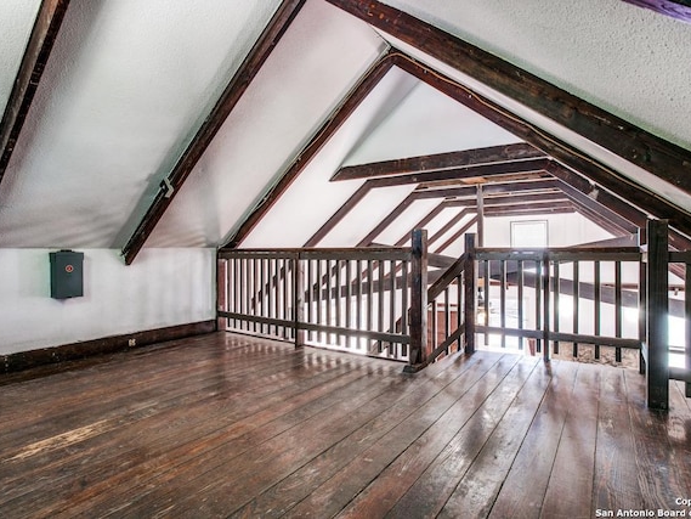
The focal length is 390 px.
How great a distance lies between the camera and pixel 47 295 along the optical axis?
3942mm

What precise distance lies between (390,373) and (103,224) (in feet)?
10.4

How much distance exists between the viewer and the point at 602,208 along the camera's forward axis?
532 cm

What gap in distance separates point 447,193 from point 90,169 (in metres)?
5.46

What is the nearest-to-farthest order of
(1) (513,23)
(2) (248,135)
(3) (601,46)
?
(3) (601,46) < (1) (513,23) < (2) (248,135)

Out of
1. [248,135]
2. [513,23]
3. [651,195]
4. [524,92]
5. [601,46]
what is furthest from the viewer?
[248,135]

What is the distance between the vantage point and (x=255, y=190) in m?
4.78

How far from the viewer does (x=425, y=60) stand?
11.2 ft

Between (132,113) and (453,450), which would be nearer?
(453,450)

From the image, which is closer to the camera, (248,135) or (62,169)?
(62,169)

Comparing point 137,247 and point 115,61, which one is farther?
point 137,247

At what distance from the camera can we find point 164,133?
3462 mm

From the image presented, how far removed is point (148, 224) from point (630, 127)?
415 centimetres

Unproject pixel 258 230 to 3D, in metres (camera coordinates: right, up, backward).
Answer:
(-1.23, 0.42, -5.64)

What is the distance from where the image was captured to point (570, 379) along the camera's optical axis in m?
3.10

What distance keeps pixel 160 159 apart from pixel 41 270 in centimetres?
162

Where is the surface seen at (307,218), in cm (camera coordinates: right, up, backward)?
(-57, 64, -610)

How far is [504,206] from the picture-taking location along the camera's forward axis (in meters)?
9.46

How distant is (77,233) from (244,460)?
318cm

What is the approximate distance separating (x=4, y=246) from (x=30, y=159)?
113cm

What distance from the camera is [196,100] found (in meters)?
3.37

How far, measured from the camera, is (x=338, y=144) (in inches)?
198

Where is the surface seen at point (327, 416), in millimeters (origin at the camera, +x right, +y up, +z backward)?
(-111, -983, -2467)
